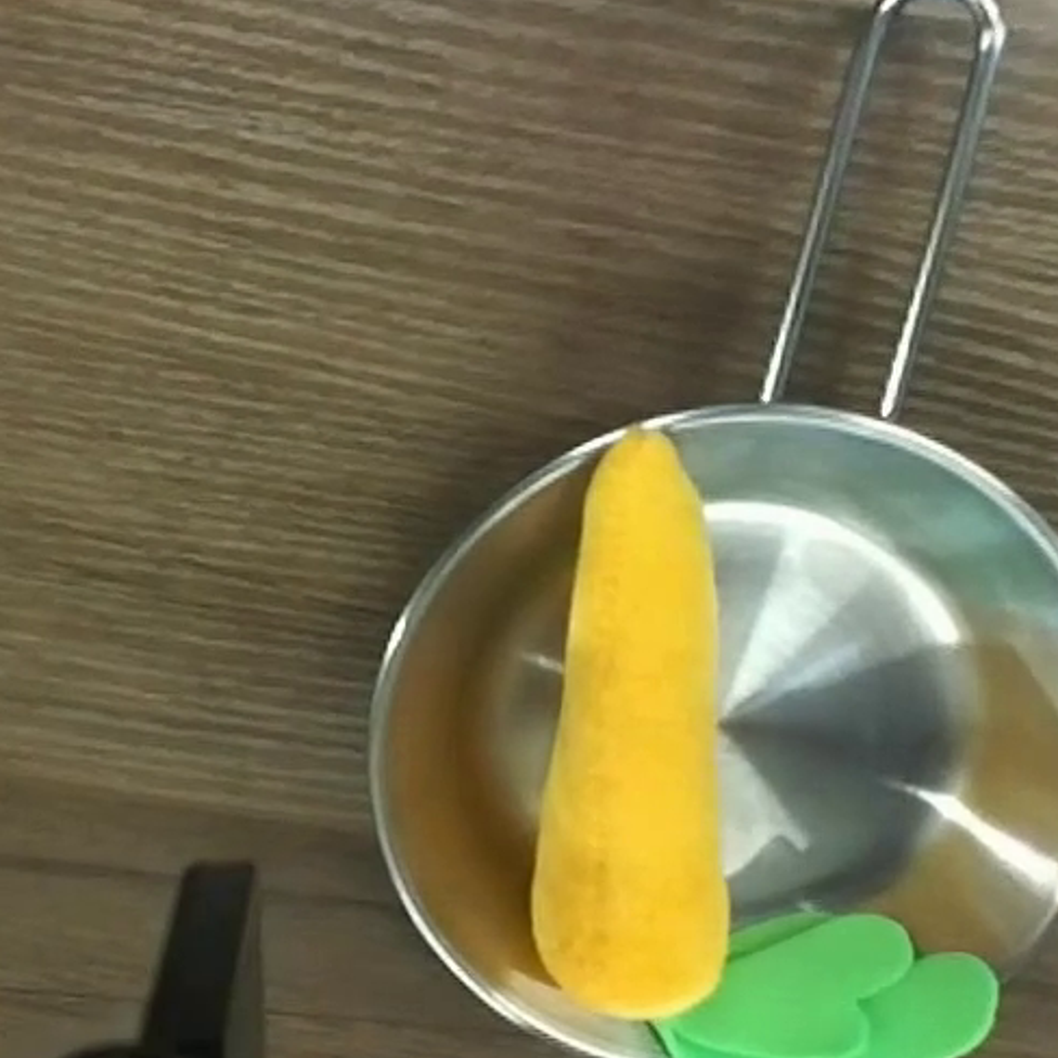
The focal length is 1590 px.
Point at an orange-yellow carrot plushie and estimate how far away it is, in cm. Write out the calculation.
Position in the image: (629, 896)
Edges: (629, 432), (629, 1017)
Span in pixels = 1017 - 432 = 585 px
Real span: about 10.0 cm
Distance = focal length * real span / span in pixels = 1590 * 10.0 / 585 = 27.2 cm
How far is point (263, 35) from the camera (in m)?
0.281
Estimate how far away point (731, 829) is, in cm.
31.8
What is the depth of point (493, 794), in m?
0.324
